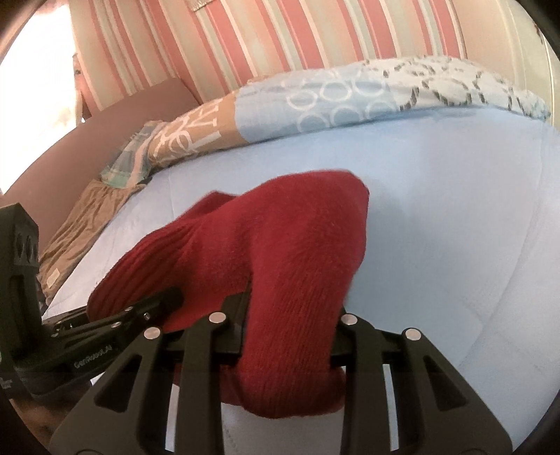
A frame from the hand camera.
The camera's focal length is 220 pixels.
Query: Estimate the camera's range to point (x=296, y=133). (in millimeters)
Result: Close to 612 mm.
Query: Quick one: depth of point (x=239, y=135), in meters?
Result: Estimated at 0.667 m.
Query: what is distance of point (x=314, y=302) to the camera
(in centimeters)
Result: Close to 8.1 cm.
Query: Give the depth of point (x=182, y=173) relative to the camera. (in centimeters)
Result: Close to 74.0 cm.
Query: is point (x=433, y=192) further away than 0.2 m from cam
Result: yes
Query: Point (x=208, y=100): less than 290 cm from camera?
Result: yes
